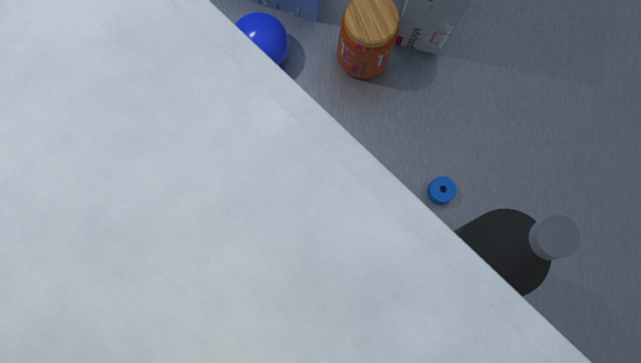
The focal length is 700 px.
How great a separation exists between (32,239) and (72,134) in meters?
0.04

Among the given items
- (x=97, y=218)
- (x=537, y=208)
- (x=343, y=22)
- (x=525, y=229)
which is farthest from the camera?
(x=537, y=208)

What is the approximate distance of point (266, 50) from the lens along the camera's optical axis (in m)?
0.75

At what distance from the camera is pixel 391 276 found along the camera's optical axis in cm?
25.0

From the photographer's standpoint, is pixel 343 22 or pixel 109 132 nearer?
pixel 109 132

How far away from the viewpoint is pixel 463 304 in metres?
0.25

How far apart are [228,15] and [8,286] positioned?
2.038 ft

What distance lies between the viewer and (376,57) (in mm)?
746

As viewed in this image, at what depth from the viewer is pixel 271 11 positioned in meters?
0.82

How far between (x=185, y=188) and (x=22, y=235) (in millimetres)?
60

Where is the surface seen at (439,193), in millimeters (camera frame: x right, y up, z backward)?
(132, -14, -770)

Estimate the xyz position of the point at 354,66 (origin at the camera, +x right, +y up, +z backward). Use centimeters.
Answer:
(3.8, 12.8, -77.4)

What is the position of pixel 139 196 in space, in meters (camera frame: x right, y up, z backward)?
(-0.066, -0.005, -0.252)

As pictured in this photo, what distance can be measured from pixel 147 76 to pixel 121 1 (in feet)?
0.10

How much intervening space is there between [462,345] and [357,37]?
0.51 meters

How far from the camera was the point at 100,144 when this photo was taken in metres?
0.26

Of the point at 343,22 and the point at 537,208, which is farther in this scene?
the point at 537,208

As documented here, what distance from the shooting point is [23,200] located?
250mm

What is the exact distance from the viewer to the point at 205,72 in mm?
263

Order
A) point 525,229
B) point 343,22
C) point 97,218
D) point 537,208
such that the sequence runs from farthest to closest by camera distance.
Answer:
point 537,208 > point 343,22 > point 525,229 > point 97,218

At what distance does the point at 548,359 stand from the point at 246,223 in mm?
118

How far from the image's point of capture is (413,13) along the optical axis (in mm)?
737

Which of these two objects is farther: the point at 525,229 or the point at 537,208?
the point at 537,208
